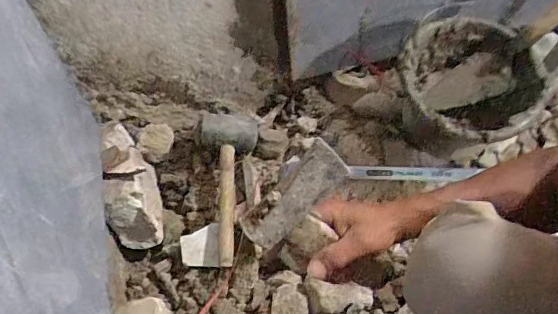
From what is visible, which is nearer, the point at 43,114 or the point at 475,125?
the point at 43,114

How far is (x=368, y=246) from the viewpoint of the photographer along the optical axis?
42.7cm

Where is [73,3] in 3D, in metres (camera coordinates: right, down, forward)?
(-0.318, -0.237, 0.700)

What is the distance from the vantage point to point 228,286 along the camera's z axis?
29.96 inches

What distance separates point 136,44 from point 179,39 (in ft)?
0.243

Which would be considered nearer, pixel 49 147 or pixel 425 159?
pixel 49 147

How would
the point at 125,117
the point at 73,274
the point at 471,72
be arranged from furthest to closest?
1. the point at 125,117
2. the point at 471,72
3. the point at 73,274

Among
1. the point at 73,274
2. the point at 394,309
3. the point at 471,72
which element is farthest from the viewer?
the point at 471,72

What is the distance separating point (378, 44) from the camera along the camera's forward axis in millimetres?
915

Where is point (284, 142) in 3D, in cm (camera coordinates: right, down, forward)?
(1.1, -2.8, 87.5)

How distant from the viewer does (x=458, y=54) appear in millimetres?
797

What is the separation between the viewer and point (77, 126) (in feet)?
2.410

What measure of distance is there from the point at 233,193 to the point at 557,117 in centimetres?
61.5

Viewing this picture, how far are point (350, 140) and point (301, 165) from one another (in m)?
0.493

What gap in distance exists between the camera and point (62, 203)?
1.911 ft

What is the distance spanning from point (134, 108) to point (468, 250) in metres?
0.718

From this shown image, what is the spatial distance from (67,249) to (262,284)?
0.308 metres

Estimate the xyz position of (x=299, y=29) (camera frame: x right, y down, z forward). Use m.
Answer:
(0.037, -0.233, 0.828)

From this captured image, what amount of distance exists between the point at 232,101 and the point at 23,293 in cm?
58.5

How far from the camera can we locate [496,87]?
75.6 centimetres

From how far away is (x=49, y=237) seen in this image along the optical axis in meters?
0.508

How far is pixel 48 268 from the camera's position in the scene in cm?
48.4

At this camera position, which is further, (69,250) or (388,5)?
(388,5)
